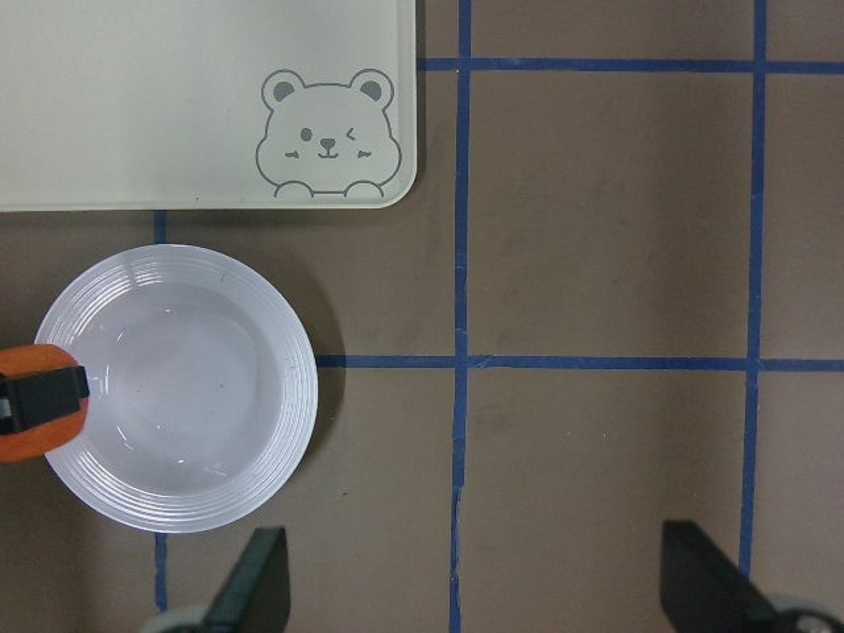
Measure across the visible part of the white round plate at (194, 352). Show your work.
Physical span ≈ 22.2 cm
Edges: (166, 245), (192, 530)
Span in pixels = √((192 - 166)² + (530 - 245)²) = 286 px
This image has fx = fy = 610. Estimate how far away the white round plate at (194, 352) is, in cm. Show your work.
Depth = focal length · physical span / span in pixels = 610 · 22.2 / 286 = 47.3 cm
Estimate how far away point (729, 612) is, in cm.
11.3
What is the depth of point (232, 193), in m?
0.496
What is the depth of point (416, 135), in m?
0.493
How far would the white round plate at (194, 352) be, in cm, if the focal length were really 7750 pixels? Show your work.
Depth = focal length · physical span / span in pixels = 7750 · 22.2 / 286 = 601.6 cm
